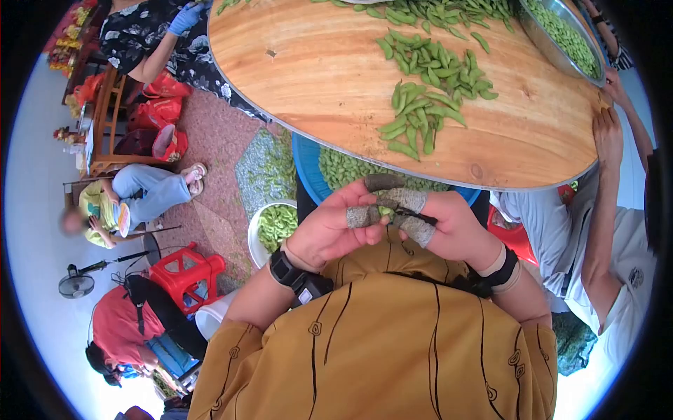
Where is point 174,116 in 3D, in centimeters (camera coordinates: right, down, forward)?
(-124.3, -68.9, 124.0)

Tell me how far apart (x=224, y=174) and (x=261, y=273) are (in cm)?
118.7

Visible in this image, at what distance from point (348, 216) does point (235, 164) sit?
120.7cm

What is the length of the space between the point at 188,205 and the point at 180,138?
56.2 centimetres

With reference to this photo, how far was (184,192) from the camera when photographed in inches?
46.70

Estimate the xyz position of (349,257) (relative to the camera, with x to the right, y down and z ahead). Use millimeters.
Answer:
(24, 79, 315)

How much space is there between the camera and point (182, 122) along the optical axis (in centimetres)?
135.2

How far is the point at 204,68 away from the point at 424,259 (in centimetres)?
84.1

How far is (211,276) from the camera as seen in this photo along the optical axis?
1.169 meters

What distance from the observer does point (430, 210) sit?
198mm

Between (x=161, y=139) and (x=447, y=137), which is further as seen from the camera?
(x=161, y=139)

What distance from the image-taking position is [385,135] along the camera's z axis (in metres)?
0.262

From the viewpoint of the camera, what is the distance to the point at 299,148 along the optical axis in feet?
1.474

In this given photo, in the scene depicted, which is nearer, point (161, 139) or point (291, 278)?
point (291, 278)

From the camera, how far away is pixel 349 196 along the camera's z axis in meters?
0.267

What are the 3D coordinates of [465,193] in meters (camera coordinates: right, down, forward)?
(0.274, -0.021, 0.388)

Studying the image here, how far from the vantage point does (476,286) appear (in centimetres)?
21.2

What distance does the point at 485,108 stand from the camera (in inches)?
8.89

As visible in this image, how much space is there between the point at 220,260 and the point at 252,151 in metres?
0.768

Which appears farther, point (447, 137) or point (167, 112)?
point (167, 112)

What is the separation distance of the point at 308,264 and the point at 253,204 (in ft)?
3.415
